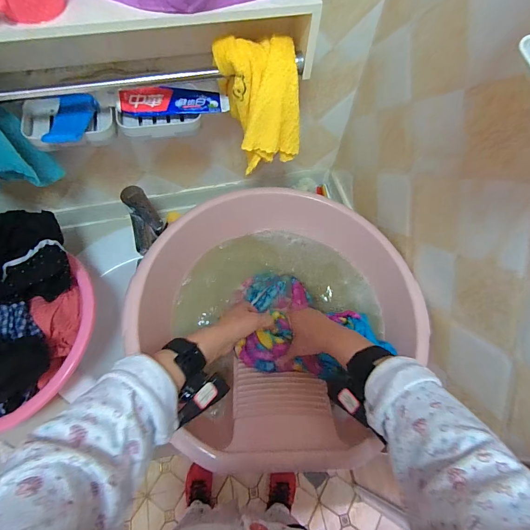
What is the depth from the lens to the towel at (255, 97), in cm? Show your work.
Edges: (247, 39), (283, 162)
Actual size parallel to the image plane: about 19.0 cm
Size in the image = sqrt((283 - 247)^2 + (162 - 39)^2) = 128 px
Focal length: about 320 px
Distance from the camera = focal length * actual size / size in the image = 320 * 19.0 / 128 = 47.5 cm
